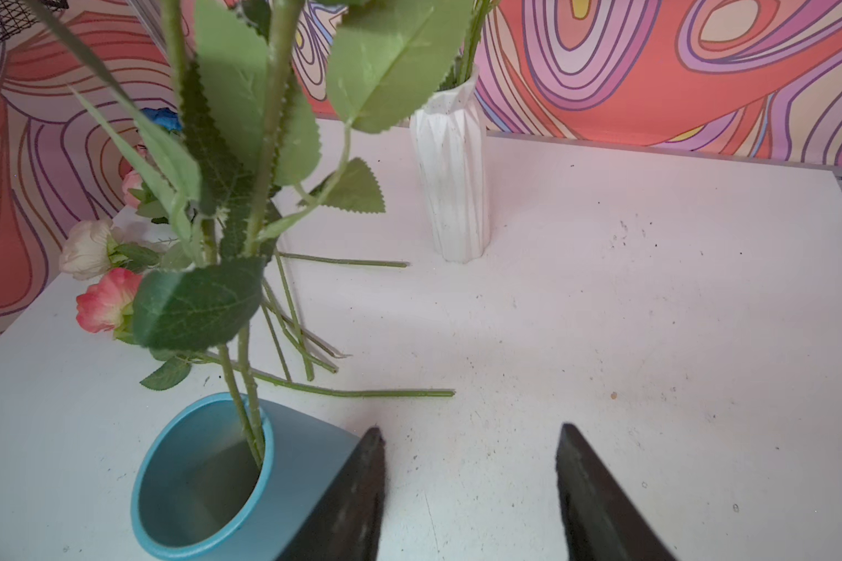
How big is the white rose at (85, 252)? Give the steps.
Physical span ≈ 7.5 cm
Opposite edges: (84, 279), (88, 221)
Span in pixels = √((88 - 84)² + (279 - 221)²) = 58 px
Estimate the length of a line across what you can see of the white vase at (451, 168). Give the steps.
Physical span ≈ 7.1 cm
Opposite edges: (420, 174), (484, 162)
Span in pixels = √((484 - 420)² + (174 - 162)²) = 65 px
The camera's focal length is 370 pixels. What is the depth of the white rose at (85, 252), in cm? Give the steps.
Distance from the camera = focal length · physical span / span in pixels = 370 · 7.5 / 58 = 47.8 cm
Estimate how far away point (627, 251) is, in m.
0.506
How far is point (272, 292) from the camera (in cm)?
51.1
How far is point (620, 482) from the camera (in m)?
0.356
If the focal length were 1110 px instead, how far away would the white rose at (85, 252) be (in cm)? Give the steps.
Distance from the camera = focal length · physical span / span in pixels = 1110 · 7.5 / 58 = 143.5 cm
